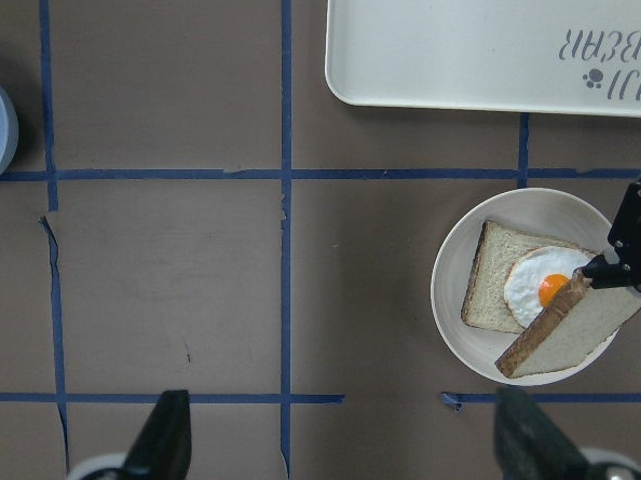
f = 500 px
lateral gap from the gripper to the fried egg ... right 22.8 cm
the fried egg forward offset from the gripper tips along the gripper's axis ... 32.9 cm
